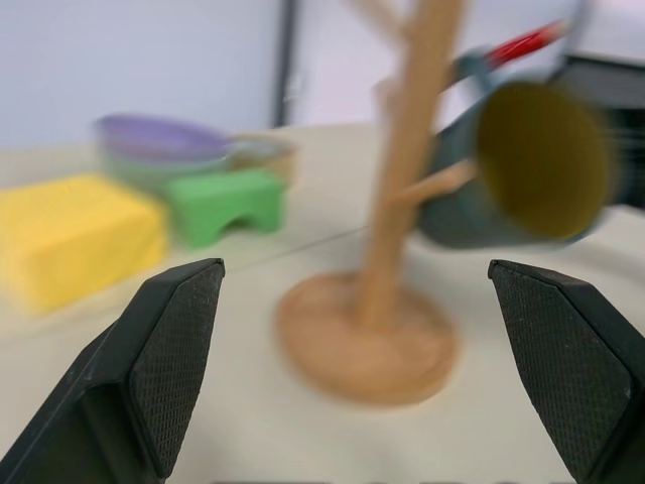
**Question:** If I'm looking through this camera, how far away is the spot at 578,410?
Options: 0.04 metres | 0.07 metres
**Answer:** 0.07 metres

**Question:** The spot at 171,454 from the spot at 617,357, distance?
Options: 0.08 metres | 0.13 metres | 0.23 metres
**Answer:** 0.08 metres

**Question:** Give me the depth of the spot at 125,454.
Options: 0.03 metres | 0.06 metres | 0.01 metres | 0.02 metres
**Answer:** 0.06 metres

